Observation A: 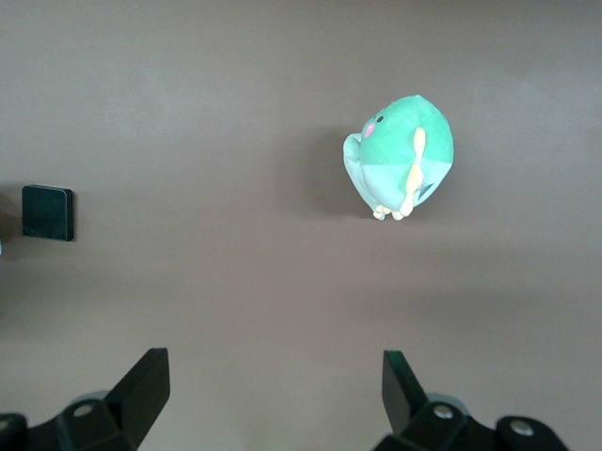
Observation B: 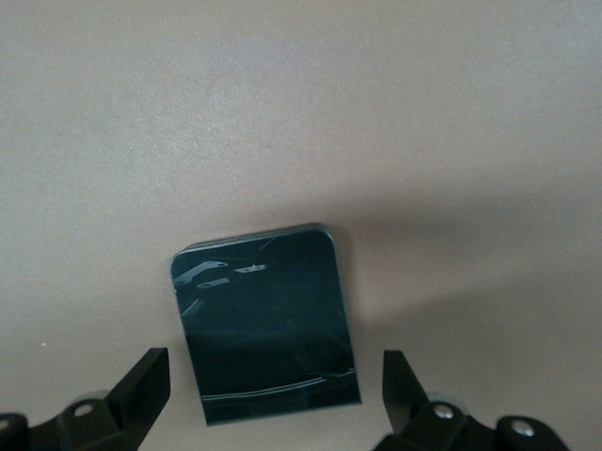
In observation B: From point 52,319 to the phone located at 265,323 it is one hundred eight millimetres.
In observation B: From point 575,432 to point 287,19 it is two hundred thirty-six millimetres.
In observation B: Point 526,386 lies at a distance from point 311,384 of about one hundred four millimetres.
